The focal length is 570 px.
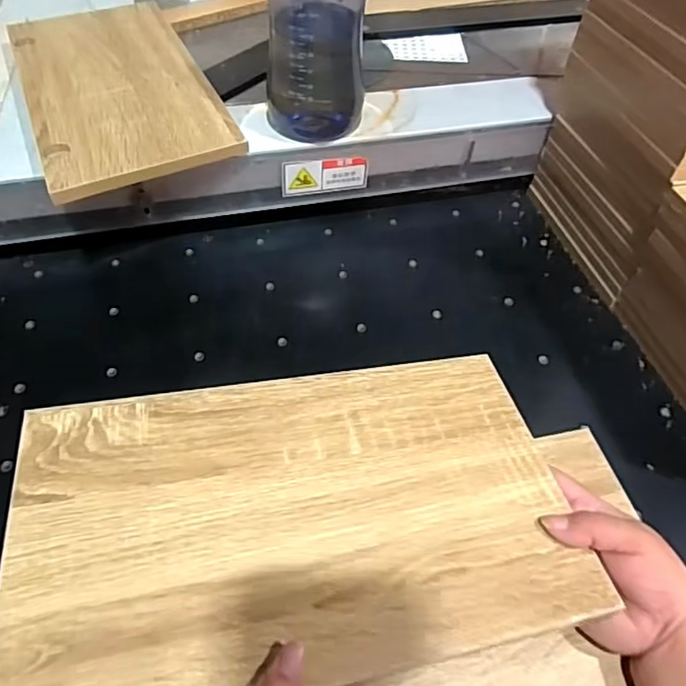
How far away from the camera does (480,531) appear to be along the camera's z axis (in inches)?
16.34

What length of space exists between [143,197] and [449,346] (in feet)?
1.184

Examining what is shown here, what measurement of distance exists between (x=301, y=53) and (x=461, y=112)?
0.742 ft

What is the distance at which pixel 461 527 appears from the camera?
1.358 ft

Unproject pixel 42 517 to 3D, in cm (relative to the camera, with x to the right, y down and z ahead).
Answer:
(-18.7, 10.3, 37.4)

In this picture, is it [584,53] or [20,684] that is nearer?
[20,684]

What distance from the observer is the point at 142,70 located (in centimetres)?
62.8

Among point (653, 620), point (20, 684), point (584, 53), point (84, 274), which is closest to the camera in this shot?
point (20, 684)

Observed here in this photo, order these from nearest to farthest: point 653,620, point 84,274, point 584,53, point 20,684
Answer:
point 20,684 → point 653,620 → point 584,53 → point 84,274

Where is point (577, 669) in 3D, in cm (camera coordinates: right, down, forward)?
(15.4, 20.9, 43.3)

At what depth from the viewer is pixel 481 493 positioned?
0.433 meters

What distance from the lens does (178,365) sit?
565 millimetres

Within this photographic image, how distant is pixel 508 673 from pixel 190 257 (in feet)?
1.558

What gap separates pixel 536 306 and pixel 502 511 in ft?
0.889

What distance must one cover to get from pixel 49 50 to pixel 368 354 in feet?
1.761

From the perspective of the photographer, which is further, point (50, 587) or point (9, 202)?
point (9, 202)

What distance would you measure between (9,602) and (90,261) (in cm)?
39.3

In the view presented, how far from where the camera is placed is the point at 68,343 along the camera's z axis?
1.889 ft

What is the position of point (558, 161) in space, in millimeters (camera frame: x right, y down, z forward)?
(253, -216, 656)

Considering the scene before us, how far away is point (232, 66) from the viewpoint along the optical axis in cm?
67.7

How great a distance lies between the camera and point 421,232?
682mm

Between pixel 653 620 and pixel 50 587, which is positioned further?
pixel 653 620

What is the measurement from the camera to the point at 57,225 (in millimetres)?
606
